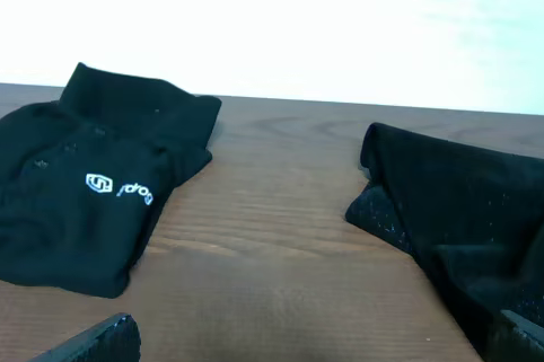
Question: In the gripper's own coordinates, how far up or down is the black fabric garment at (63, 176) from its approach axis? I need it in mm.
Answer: down 51 mm

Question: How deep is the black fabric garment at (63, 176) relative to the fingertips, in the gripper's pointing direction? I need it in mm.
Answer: about 231 mm

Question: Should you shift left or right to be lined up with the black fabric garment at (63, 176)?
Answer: left

